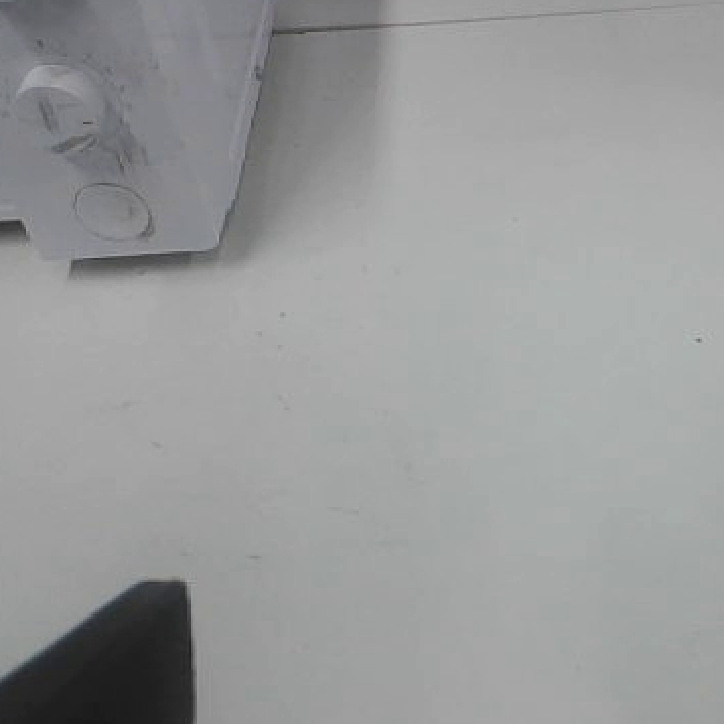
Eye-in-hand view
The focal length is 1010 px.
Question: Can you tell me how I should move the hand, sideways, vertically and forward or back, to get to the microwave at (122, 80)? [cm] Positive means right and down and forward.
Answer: [-16.1, -3.8, 37.2]

